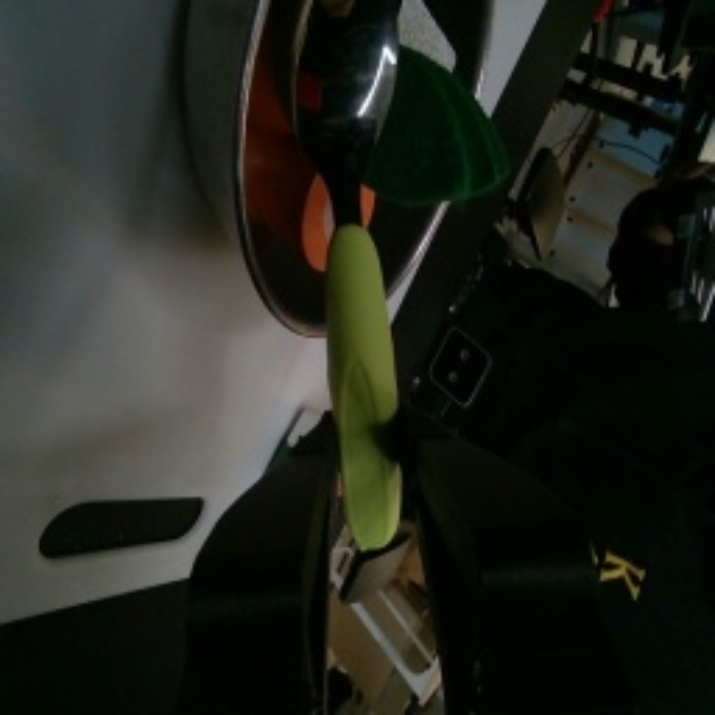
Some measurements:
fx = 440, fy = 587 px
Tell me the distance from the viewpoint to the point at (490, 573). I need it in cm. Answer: Roughly 7.2 centimeters.
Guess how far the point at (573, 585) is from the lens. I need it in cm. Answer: Roughly 7.2 centimeters.
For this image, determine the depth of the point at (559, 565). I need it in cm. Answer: Roughly 7.2 centimeters.
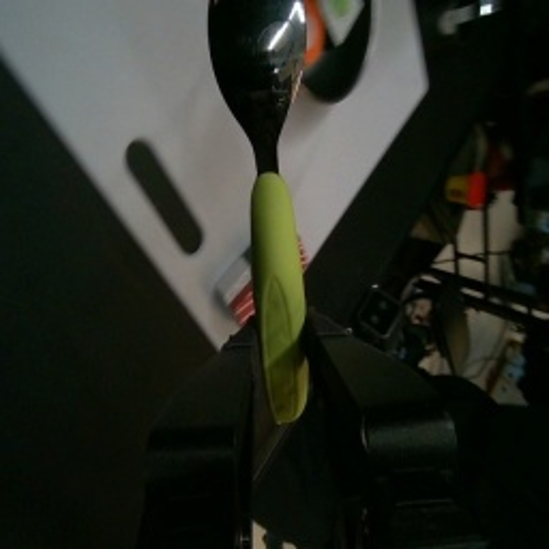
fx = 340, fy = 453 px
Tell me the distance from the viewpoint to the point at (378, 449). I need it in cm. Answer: Roughly 7.1 centimeters.
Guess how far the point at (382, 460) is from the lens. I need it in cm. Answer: Roughly 7.1 centimeters.
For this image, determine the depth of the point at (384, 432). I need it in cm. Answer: Roughly 7.2 centimeters.
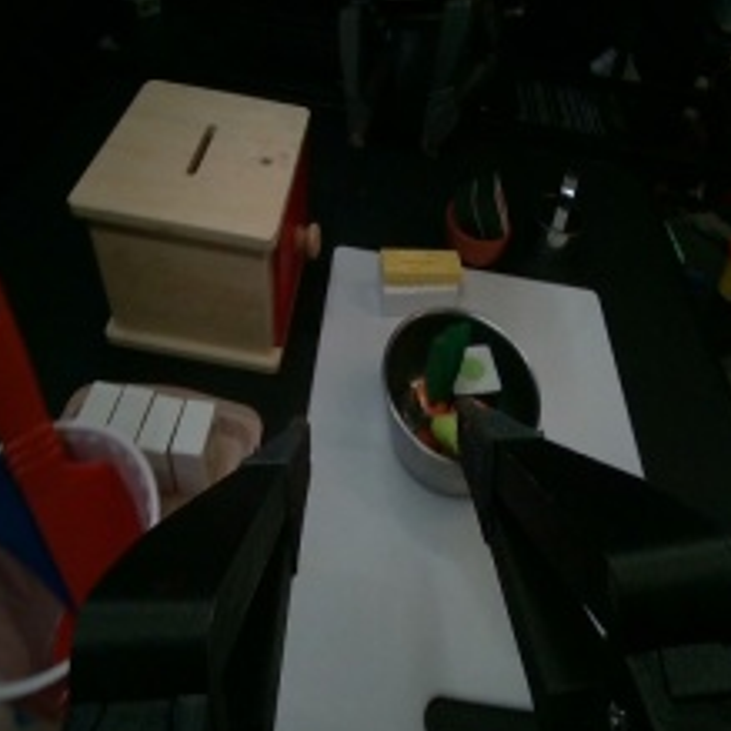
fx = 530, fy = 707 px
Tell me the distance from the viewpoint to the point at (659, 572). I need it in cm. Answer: Roughly 7.3 centimeters.
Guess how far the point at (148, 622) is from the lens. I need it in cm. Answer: Roughly 7.1 centimeters.
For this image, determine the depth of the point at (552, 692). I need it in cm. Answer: Roughly 10.1 centimeters.
